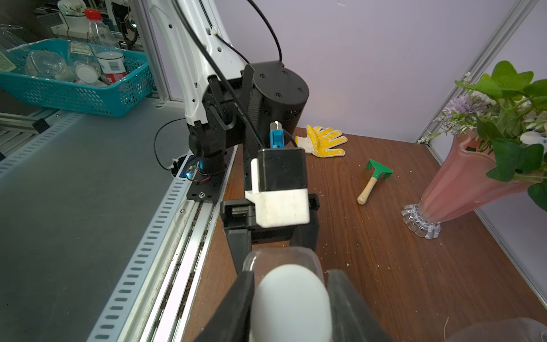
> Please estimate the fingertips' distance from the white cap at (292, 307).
2.1 centimetres
